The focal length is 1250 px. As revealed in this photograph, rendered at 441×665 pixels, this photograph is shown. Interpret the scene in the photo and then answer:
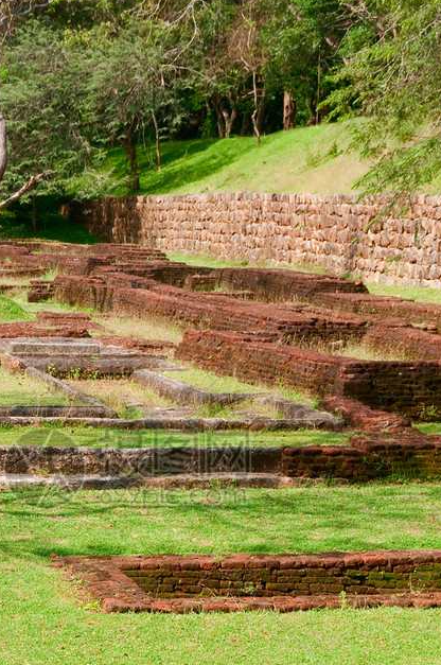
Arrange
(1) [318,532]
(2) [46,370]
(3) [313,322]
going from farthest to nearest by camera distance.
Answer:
(3) [313,322] > (2) [46,370] > (1) [318,532]

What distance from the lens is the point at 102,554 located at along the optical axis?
667 centimetres

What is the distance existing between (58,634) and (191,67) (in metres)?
35.3

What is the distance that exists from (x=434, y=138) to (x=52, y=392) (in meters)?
5.56

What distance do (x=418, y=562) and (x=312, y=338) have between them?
28.8 feet

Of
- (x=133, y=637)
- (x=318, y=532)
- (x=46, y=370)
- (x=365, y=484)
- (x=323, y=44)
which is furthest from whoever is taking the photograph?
(x=323, y=44)

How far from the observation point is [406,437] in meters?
9.56

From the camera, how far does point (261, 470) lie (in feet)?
29.6

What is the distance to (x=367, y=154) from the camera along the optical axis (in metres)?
16.0

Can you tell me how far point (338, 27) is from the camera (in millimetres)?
34935

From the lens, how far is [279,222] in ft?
95.0

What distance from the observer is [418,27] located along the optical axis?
14.3 meters

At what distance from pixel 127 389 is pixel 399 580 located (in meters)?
6.43

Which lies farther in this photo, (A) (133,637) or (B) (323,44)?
(B) (323,44)

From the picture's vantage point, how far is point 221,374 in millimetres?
13418

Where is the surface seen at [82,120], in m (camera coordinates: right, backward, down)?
(-4.17, -38.30, -6.32)

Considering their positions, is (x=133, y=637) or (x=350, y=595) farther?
(x=350, y=595)

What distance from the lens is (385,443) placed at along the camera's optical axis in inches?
365

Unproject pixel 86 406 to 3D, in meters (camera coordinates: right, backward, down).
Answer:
(-1.13, -10.57, 0.62)

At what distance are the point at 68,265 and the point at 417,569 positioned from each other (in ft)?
64.9

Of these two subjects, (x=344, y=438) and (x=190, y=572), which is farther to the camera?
(x=344, y=438)

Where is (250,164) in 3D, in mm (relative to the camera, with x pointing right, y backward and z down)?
(794, -34940, -4509)

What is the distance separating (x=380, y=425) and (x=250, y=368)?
2.80m
